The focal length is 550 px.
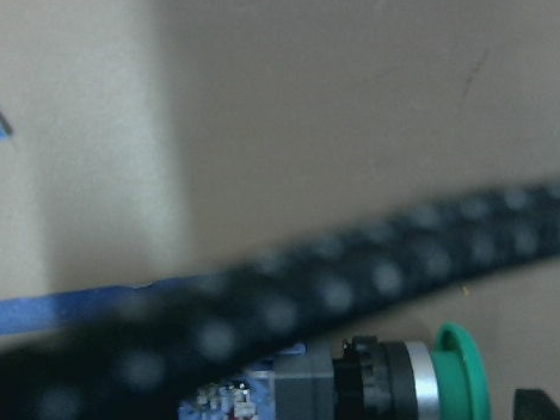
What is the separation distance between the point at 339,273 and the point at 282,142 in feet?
0.138

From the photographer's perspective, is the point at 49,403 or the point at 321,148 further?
the point at 321,148

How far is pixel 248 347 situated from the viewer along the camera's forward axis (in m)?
0.145

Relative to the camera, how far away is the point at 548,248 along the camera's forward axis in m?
0.164

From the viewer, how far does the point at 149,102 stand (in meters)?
0.149

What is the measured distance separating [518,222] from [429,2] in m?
0.068

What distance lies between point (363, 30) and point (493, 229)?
69mm

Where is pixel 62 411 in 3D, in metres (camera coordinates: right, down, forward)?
(-0.051, 0.048, 0.133)

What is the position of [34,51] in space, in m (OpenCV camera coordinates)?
(-0.063, -0.041, 0.144)

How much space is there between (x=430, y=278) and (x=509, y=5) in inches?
3.14

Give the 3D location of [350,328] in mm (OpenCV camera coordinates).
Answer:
(21, 36, 166)

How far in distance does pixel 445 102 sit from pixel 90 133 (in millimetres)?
98

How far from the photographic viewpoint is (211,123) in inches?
5.94

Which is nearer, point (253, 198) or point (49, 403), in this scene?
point (49, 403)

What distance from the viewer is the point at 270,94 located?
150 mm

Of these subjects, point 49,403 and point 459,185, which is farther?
point 459,185

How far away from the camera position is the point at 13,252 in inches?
6.12

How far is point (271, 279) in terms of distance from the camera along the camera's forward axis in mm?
160

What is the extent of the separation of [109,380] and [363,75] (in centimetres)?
10.3

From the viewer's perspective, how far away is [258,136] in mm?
152

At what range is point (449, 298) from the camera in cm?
16.6
